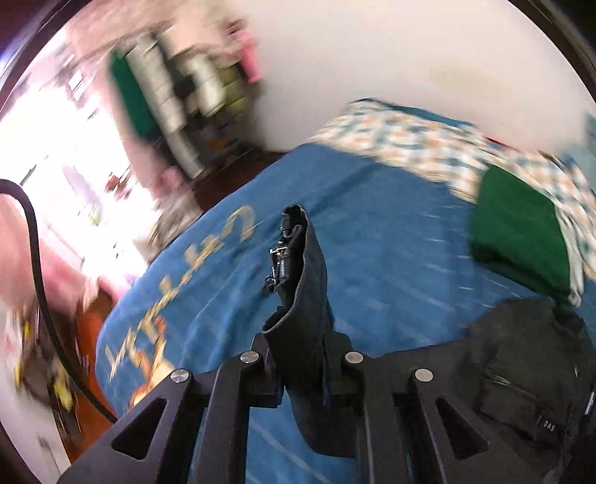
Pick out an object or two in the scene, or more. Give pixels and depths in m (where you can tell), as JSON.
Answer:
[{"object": "cable", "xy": [37, 261]}, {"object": "white coat", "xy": [179, 112], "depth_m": 0.867}, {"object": "bedspread", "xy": [373, 253], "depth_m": 0.375}]

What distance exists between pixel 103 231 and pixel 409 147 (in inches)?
65.42

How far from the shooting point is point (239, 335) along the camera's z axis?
0.309 meters

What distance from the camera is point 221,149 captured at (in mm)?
1546

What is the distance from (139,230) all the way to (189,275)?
101.7 cm

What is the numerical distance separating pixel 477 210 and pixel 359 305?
329 millimetres

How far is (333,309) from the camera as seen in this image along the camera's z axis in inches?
12.73

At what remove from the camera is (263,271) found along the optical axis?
1.243 feet

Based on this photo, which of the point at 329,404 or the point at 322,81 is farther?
the point at 322,81

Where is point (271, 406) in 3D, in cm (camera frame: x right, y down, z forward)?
(-0.9, 5.1, 6.7)

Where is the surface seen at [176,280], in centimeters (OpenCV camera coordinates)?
(-23.1, 4.6, 39.2)

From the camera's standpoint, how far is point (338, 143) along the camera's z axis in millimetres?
625

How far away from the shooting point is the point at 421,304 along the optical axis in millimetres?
301

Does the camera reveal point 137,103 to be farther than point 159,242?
No

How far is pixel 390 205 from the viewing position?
441 mm

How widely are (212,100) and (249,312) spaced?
1.085 m

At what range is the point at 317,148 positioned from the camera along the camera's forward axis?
0.621 metres

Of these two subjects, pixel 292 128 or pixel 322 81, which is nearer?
pixel 322 81
